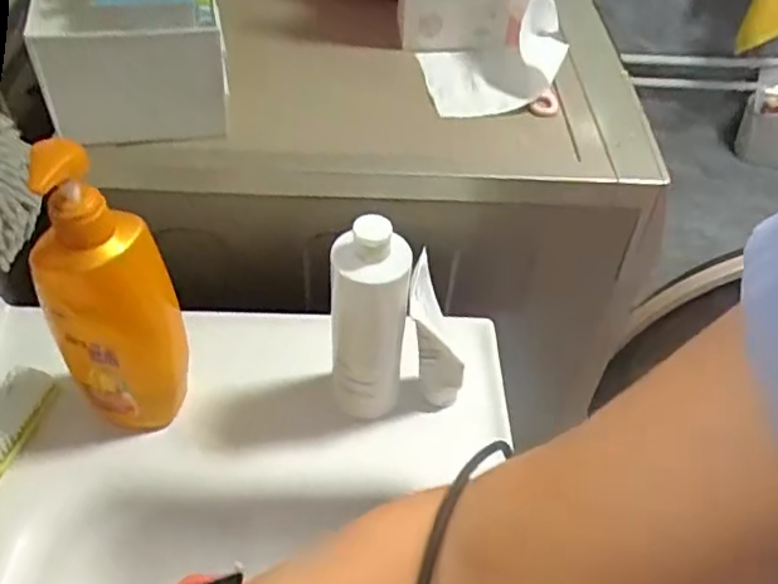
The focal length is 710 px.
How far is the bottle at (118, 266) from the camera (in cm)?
52.1
